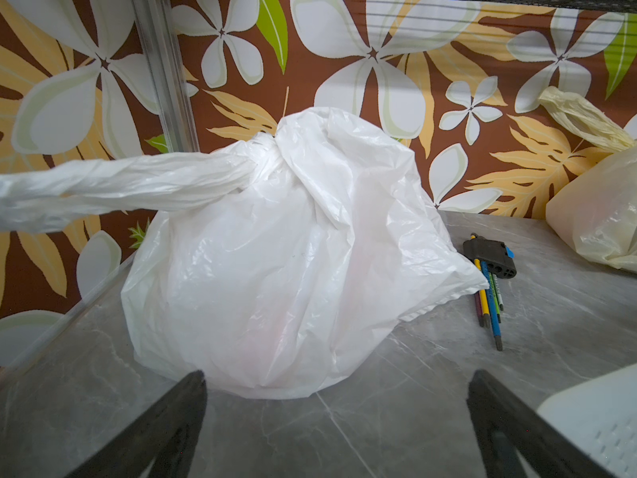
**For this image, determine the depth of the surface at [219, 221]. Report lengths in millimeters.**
roughly 176mm

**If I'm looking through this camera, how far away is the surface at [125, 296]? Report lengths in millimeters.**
roughly 203mm

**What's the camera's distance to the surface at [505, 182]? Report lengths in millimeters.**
roughly 468mm

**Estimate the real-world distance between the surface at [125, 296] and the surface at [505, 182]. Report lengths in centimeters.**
roughly 56.6cm

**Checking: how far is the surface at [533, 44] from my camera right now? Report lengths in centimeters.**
roughly 36.2cm

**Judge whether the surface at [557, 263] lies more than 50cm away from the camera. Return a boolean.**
false

